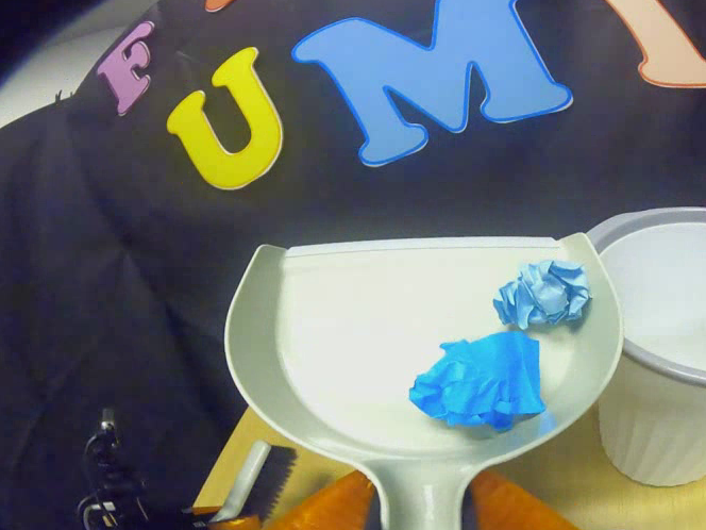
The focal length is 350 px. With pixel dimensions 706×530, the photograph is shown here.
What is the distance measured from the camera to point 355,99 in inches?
17.74

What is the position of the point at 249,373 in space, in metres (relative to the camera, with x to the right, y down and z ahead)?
(-0.052, 0.056, 0.152)

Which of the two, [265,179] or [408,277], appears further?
[265,179]

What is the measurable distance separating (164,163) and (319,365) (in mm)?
700

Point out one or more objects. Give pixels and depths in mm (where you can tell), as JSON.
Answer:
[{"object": "darker wad", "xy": [483, 381]}, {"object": "paler ball", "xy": [543, 296], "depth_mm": 146}, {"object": "dustpan", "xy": [380, 342], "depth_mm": 170}, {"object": "white garbage bin", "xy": [699, 396]}]

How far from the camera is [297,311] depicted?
7.61 inches

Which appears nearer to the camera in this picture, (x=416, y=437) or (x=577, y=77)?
(x=416, y=437)

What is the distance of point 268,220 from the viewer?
64.3 cm

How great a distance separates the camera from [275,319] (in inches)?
7.56

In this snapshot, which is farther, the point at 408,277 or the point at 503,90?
the point at 503,90

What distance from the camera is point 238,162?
58.3 cm

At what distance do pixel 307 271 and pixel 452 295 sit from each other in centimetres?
8.8

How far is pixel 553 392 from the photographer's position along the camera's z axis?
129 millimetres

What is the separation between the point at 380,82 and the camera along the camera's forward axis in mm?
422

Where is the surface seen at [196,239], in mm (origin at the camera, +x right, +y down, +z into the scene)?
(-359, -76, 719)

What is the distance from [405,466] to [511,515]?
0.155 feet

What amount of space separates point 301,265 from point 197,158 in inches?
21.67

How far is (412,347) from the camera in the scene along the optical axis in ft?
0.539
